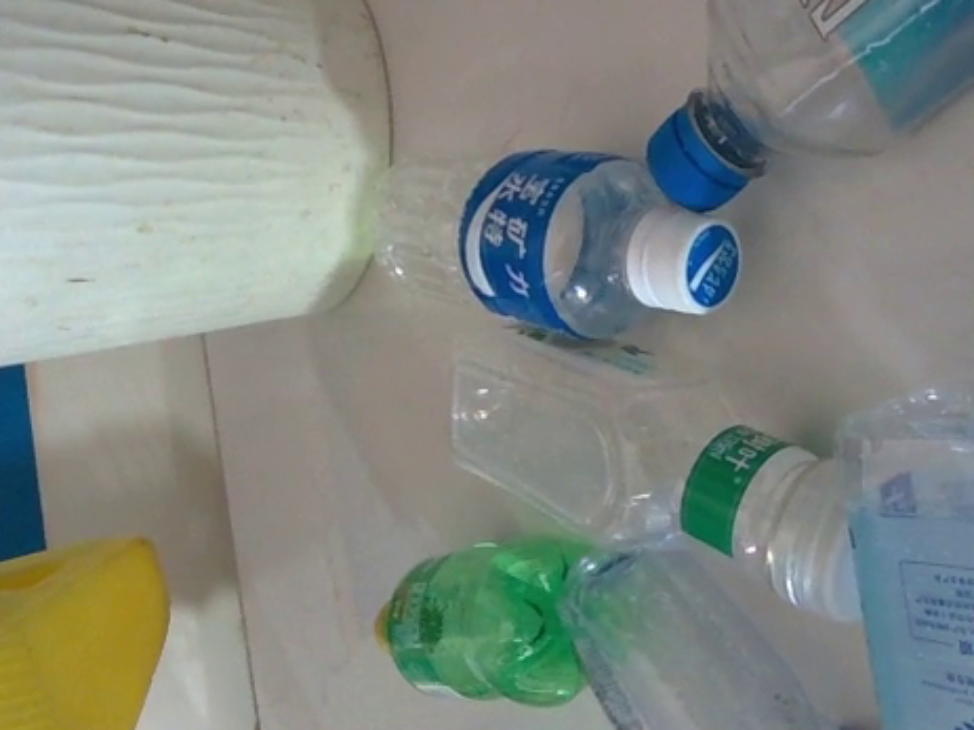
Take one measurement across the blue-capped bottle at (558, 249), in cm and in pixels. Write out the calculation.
Physical span ≈ 5.8 cm
Edge pixels: (553, 331), (565, 153)
Apparent span = √((565 - 553)² + (331 - 153)²) = 178 px
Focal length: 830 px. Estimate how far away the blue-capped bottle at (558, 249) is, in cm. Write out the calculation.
Depth = focal length · physical span / apparent span = 830 · 5.8 / 178 = 27.0 cm
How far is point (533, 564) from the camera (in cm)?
31.4
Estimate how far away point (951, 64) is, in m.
0.192
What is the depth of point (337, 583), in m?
0.545
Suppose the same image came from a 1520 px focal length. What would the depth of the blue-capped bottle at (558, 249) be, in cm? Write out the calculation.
Depth = focal length · physical span / apparent span = 1520 · 5.8 / 178 = 49.5 cm
